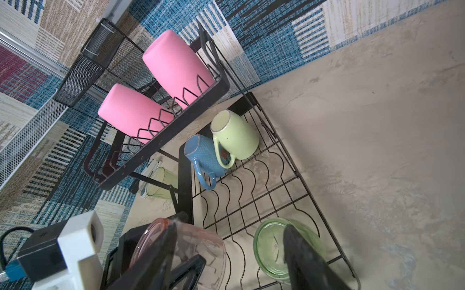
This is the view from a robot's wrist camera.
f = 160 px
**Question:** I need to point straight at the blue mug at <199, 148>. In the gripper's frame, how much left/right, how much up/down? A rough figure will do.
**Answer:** 0.07 m to the left, 0.09 m down.

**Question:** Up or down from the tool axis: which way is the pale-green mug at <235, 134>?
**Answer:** Down.

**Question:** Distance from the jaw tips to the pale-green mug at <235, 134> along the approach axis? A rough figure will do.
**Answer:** About 0.26 m.

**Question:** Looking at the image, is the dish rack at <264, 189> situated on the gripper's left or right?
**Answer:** Right.

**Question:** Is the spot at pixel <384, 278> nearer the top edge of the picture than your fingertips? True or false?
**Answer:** False.

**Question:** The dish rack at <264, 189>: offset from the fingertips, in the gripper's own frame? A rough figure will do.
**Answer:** 0.07 m to the right, 0.16 m down, 0.21 m forward.

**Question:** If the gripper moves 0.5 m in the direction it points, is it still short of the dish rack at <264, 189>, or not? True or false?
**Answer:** False.

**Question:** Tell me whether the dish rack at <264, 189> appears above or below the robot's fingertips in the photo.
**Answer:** Above.

